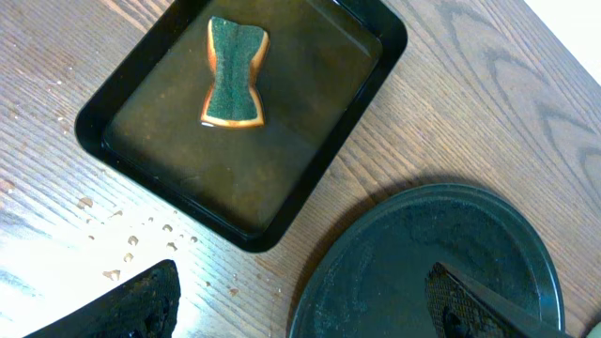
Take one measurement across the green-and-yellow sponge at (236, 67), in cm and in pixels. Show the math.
True size ≈ 9.1 cm
Edge pixels: (231, 127), (240, 25)
Apparent size = sqrt((240 - 231)^2 + (127 - 25)^2) = 102 px
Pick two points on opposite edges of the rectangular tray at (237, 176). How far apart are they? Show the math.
True size ≈ 19.1 cm
Edge pixels: (154, 25), (340, 146)
Apparent size = sqrt((340 - 154)^2 + (146 - 25)^2) = 222 px
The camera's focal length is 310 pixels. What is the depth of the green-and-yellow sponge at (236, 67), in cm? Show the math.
Depth = focal length * true size / apparent size = 310 * 9.1 / 102 = 27.7 cm
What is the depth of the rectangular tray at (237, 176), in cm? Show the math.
Depth = focal length * true size / apparent size = 310 * 19.1 / 222 = 26.7 cm
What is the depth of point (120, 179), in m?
0.270
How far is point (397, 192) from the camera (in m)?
0.345
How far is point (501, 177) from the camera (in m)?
0.387
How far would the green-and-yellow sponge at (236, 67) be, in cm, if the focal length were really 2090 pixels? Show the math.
Depth = focal length * true size / apparent size = 2090 * 9.1 / 102 = 186.5 cm
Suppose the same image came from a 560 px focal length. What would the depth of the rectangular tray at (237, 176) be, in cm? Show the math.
Depth = focal length * true size / apparent size = 560 * 19.1 / 222 = 48.2 cm
